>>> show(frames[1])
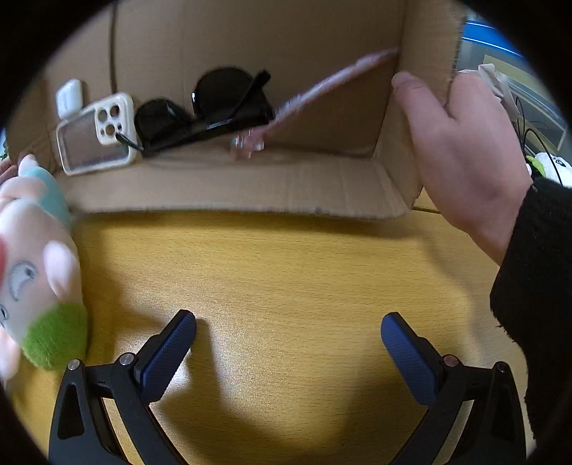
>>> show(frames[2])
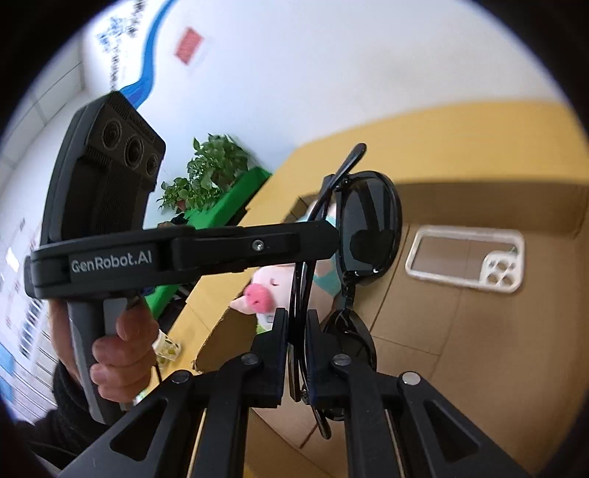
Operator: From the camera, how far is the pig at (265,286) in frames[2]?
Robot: 24cm.
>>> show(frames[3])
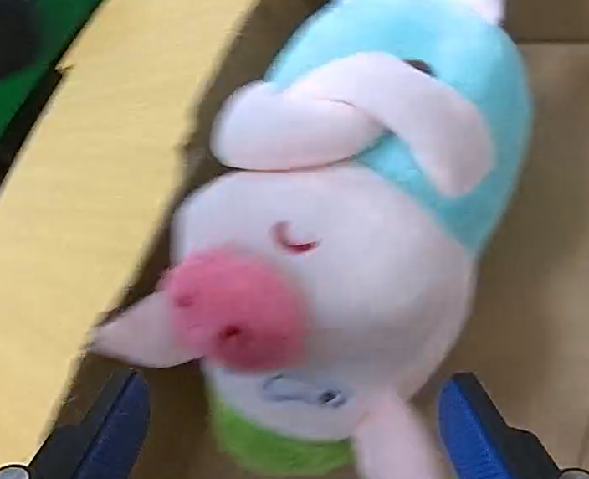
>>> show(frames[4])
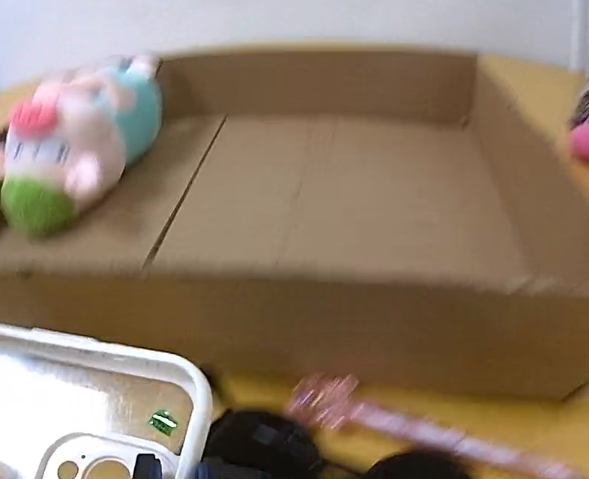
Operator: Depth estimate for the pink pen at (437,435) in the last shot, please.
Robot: 19cm.
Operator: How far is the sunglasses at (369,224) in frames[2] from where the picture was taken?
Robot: 10cm.
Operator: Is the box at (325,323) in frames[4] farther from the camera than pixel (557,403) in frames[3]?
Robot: Yes.
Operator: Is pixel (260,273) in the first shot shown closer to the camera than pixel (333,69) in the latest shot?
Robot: Yes.
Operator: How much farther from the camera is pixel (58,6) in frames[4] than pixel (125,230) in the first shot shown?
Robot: 69cm.
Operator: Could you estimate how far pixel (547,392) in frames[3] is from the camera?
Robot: 14cm.
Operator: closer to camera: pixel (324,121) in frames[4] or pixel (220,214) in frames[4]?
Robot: Pixel (220,214) in frames[4].
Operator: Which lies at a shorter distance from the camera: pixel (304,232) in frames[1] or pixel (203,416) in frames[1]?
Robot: Pixel (203,416) in frames[1].
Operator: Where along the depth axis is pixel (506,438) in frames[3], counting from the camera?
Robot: 8cm.
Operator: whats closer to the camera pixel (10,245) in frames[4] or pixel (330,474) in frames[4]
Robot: Pixel (330,474) in frames[4].
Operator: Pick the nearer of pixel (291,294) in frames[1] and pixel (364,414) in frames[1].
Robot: Pixel (364,414) in frames[1].
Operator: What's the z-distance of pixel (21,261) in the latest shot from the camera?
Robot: 29cm.
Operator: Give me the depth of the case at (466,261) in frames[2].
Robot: 20cm.
